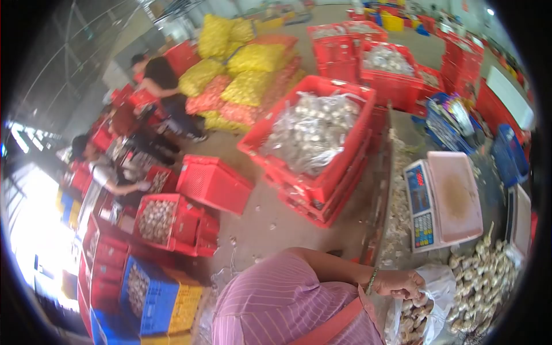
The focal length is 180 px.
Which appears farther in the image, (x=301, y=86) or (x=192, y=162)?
(x=192, y=162)

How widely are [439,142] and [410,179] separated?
0.981ft

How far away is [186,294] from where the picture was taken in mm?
1041

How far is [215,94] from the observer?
175.3 cm

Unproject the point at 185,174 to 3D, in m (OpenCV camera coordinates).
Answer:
(-0.747, 0.032, 1.380)

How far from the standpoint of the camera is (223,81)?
1752 millimetres

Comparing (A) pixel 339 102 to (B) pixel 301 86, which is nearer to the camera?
(A) pixel 339 102

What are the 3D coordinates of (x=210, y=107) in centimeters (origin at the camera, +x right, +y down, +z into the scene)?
(-69.3, -71.5, 179.5)

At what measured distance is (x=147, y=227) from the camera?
4.100 feet

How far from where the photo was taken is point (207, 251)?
4.645 ft

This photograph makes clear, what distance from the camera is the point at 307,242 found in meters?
1.270

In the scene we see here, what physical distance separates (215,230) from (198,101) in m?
1.432

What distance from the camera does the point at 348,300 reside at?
0.658 ft

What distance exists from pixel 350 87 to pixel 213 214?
5.126 feet

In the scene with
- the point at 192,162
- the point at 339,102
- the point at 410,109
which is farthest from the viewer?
the point at 192,162

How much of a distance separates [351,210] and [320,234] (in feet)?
1.126

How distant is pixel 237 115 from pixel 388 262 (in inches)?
70.10

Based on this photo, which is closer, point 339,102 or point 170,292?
point 339,102

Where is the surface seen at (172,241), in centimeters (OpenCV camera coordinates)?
(-71.4, 49.9, 104.1)

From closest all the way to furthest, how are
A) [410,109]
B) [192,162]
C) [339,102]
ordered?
1. [339,102]
2. [410,109]
3. [192,162]

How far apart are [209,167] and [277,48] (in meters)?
1.467

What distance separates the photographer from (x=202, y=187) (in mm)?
1229

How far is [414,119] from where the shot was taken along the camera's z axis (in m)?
0.644
